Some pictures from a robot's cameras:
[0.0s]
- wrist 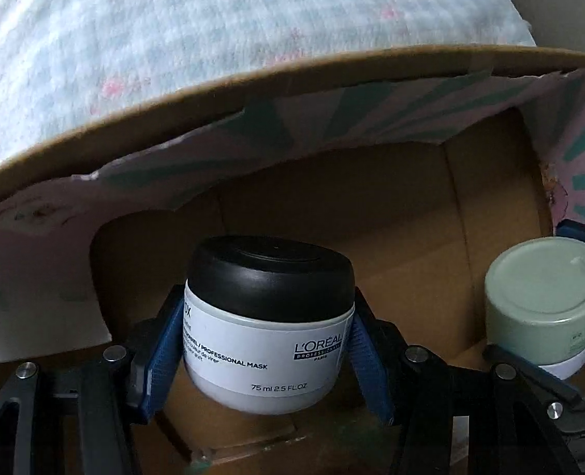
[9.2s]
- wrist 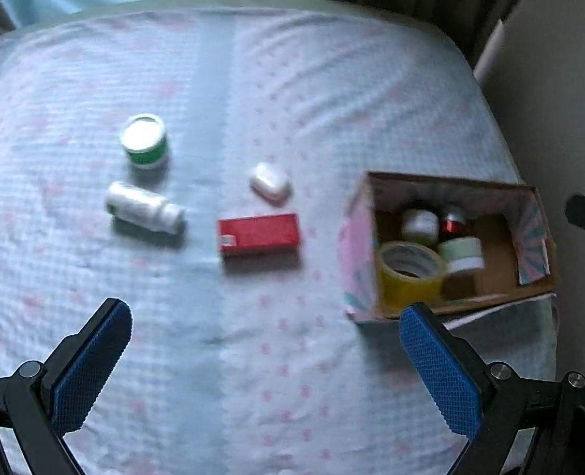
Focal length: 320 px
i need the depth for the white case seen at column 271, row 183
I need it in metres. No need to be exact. 0.46 metres
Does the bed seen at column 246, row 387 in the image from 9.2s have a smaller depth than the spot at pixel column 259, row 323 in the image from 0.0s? nope
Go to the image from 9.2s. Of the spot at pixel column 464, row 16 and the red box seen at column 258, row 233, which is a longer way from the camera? the spot at pixel column 464, row 16
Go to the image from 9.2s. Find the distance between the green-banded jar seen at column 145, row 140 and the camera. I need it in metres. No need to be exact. 0.41 metres
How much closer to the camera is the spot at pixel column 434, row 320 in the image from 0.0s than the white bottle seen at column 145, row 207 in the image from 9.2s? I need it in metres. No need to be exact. 0.21 metres
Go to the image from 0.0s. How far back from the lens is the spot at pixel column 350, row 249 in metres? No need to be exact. 0.16 metres
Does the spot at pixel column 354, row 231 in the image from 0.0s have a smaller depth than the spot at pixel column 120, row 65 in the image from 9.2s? yep
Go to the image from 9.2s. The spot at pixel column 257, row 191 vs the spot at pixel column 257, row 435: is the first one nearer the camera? nope
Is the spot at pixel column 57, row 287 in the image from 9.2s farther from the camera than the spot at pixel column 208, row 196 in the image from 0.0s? yep
